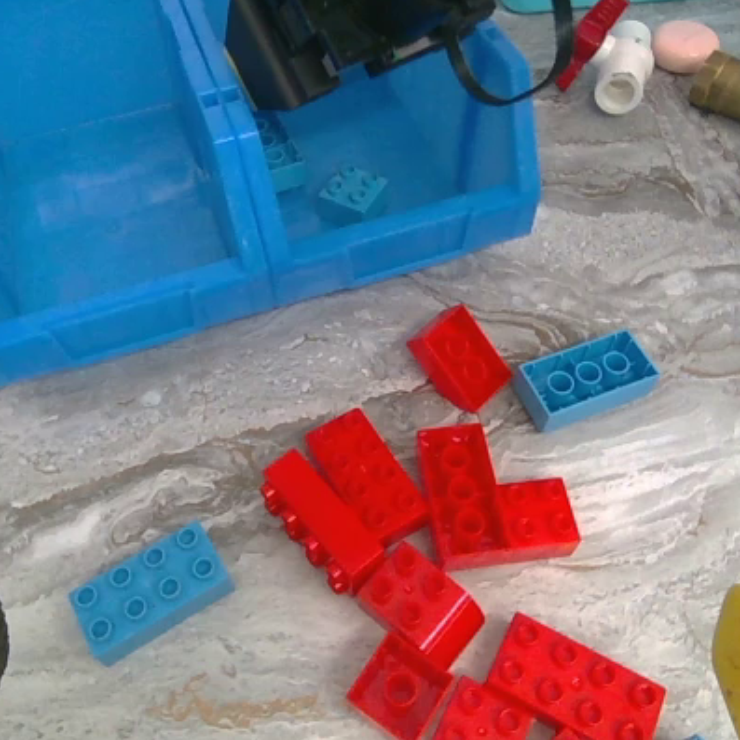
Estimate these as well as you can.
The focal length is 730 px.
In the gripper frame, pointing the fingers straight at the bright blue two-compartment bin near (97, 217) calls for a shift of 16 centimeters left and 5 centimeters down.
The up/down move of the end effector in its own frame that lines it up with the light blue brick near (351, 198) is 4 centimeters down.
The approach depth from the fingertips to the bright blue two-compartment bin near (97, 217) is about 39 centimeters.
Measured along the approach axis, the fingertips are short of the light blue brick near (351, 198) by 37 centimeters.
